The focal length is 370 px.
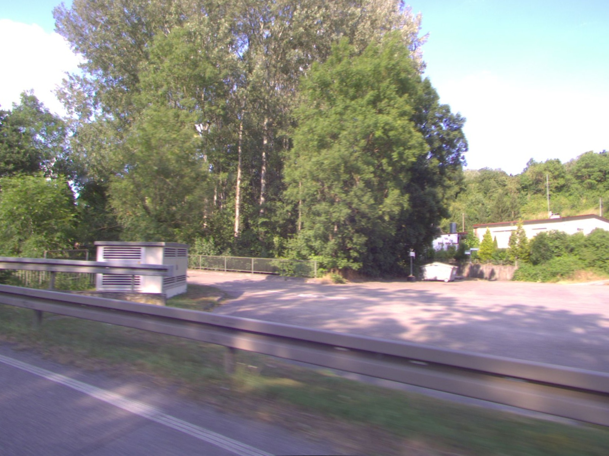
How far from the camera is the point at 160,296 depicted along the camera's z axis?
10.4 metres

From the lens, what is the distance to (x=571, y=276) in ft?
117

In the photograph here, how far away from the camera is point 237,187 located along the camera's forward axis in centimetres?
3784

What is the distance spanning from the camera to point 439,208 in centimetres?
2784

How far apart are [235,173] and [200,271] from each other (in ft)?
51.0

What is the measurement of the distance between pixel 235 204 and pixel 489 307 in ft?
93.0

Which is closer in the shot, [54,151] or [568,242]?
[54,151]

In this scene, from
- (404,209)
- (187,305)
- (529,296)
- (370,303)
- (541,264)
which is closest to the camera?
(187,305)

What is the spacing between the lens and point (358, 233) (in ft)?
73.7

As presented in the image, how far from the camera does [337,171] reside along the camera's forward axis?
2115cm

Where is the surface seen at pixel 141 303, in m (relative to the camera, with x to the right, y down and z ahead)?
(-4.39, 1.95, 10.19)

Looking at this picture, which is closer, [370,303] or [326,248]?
[370,303]

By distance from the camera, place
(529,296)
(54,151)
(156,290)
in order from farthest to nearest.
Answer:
(54,151), (529,296), (156,290)

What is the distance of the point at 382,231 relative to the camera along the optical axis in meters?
23.2

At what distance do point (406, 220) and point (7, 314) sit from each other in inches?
982

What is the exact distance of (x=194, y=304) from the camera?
1104 centimetres

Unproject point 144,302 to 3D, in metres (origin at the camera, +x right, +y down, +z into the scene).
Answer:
(-4.34, 1.96, 10.25)

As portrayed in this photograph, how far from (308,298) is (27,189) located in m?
14.2

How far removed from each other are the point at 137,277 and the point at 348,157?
40.2ft

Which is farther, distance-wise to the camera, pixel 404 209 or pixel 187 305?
pixel 404 209

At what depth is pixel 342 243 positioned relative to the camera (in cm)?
2272

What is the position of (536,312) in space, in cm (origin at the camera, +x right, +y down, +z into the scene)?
(800, 278, 1257)

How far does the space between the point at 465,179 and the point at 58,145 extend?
35.6m
